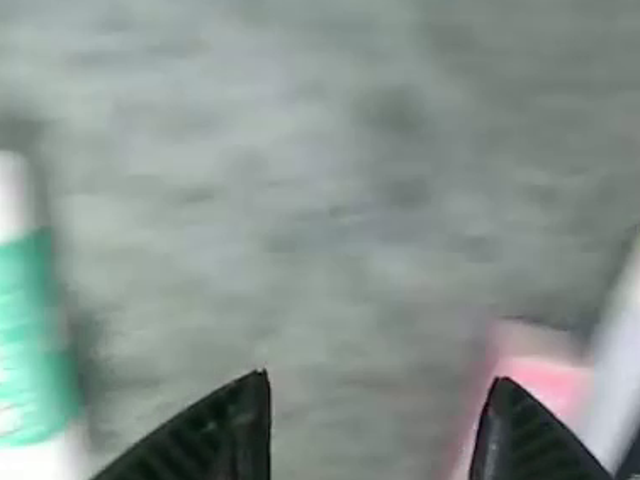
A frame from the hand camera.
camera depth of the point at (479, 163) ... 0.148 m.
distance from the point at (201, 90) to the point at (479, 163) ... 0.055 m.
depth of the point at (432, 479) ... 0.183 m.
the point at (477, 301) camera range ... 0.161 m.
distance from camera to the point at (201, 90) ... 0.146 m.
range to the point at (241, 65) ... 0.143 m.
